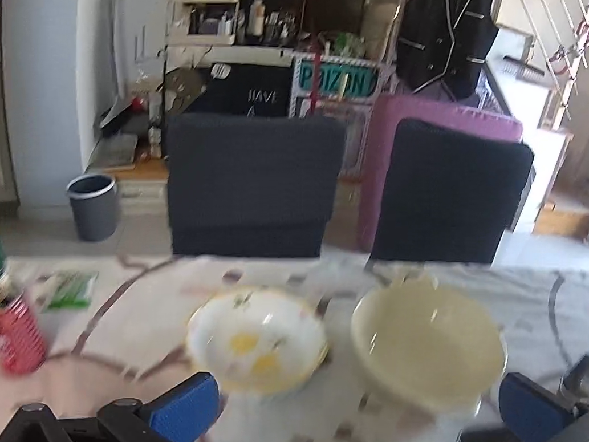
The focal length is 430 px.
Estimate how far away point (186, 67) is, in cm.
172.6
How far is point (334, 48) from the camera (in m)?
1.826
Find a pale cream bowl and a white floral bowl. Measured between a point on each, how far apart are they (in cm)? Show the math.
Pale cream bowl: at (429, 345), depth ≈ 51.3 cm
White floral bowl: at (259, 339), depth ≈ 48.2 cm
Offset across the image ≈ 20.2 cm
Depth offset = 51.3 - 48.2 = 3.1 cm
Straight-line distance = √(offset across the image² + depth offset²) = √(20.2² + 3.1²) = 20.4 cm
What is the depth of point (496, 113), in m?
2.014
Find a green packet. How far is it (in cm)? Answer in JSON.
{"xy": [69, 288], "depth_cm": 48.1}
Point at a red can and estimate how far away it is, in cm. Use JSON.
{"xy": [12, 331], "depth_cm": 33.2}
